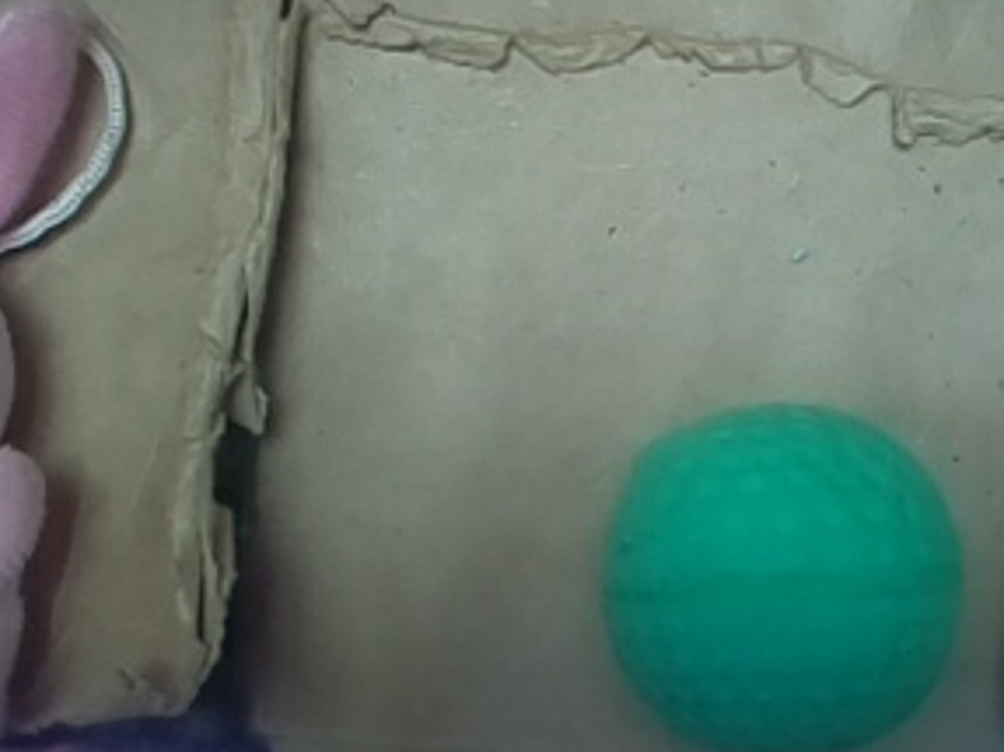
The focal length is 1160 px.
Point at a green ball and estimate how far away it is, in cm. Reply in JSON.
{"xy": [785, 550], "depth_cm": 11.1}
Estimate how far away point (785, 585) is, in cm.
11.1
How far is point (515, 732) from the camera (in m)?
0.145
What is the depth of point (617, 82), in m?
0.137
